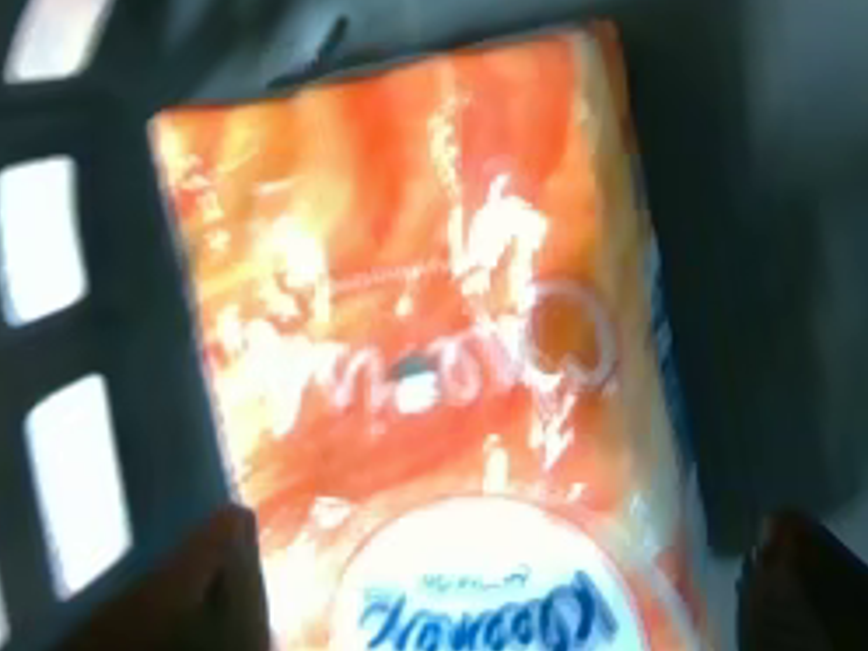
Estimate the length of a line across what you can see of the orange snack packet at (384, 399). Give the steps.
Real span ≈ 5.0 cm
Edges: (221, 430), (651, 350)
Apparent span = √((651 - 221)² + (430 - 350)²) = 437 px
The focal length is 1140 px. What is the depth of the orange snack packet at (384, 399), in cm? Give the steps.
Depth = focal length · real span / apparent span = 1140 · 5.0 / 437 = 13.0 cm
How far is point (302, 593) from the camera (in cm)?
13.2
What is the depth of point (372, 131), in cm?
12.3
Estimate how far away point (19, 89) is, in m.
0.132
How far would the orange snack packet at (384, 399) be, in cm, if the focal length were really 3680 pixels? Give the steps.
Depth = focal length · real span / apparent span = 3680 · 5.0 / 437 = 42.1 cm
